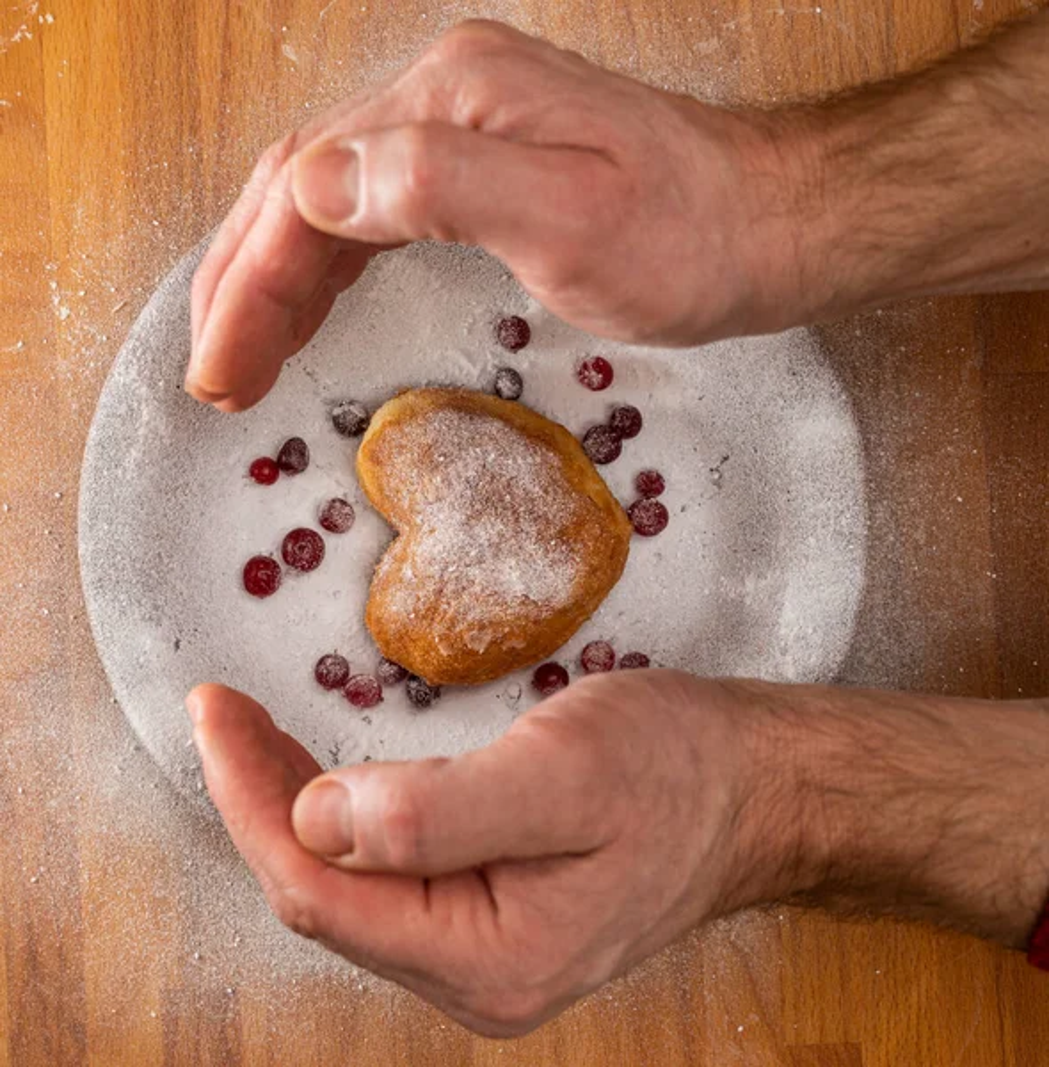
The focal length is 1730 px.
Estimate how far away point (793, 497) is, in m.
0.508
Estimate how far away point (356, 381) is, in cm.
50.8
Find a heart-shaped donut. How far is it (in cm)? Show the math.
Pixel: (482, 536)
Endpoints: (457, 390), (507, 671)
Apparent span = sqrt((507 - 457)**2 + (671 - 390)**2) = 285 px
Physical span ~ 8.1 cm
Distance = focal length * physical span / apparent span = 1730 * 8.1 / 285 = 49.2 cm
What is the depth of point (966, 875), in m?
0.472
